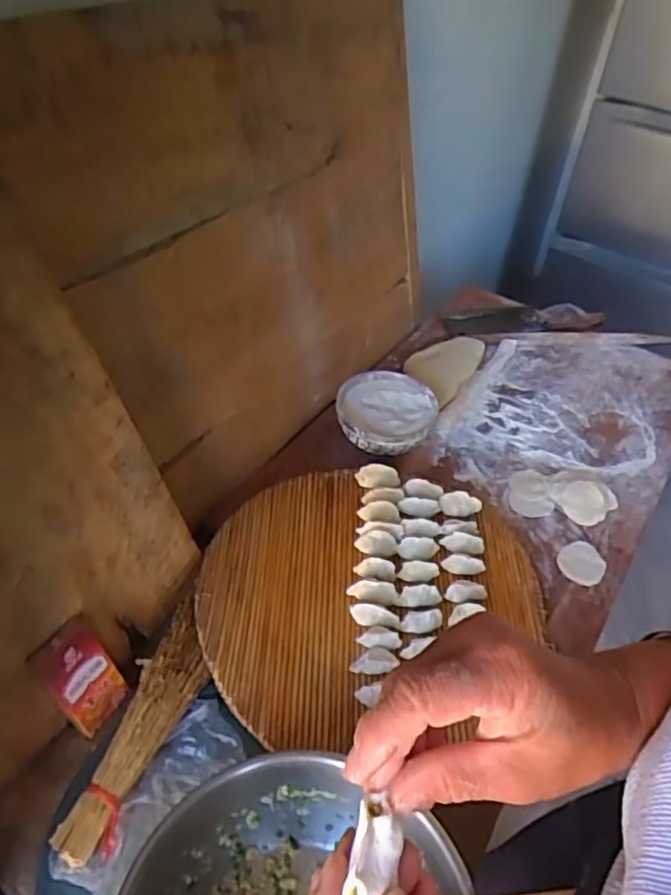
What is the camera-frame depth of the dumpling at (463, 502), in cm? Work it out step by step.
Edges: (439, 504), (482, 504)
Physical span across the view ≈ 5.6 cm
Apparent span = 482 − 439 = 43 px
Focal length ≈ 630 px
Distance from the camera = focal length × physical span / apparent span = 630 × 5.6 / 43 = 82.0 cm
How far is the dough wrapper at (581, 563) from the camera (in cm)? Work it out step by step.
Edges: (563, 546), (599, 582)
Physical span across the view ≈ 6.5 cm
Apparent span = √((599 − 563)² + (582 − 546)²) = 51 px
Distance from the camera = focal length × physical span / apparent span = 630 × 6.5 / 51 = 80.3 cm
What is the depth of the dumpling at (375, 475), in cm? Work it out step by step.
Edges: (354, 477), (398, 475)
Physical span across the view ≈ 6.0 cm
Apparent span = √((398 − 354)² + (477 − 475)²) = 44 px
Distance from the camera = focal length × physical span / apparent span = 630 × 6.0 / 44 = 85.9 cm
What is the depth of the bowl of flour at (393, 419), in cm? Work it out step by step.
Edges: (335, 412), (438, 412)
Physical span across the view ≈ 15.3 cm
Apparent span = 438 − 335 = 103 px
Distance from the camera = focal length × physical span / apparent span = 630 × 15.3 / 103 = 93.6 cm
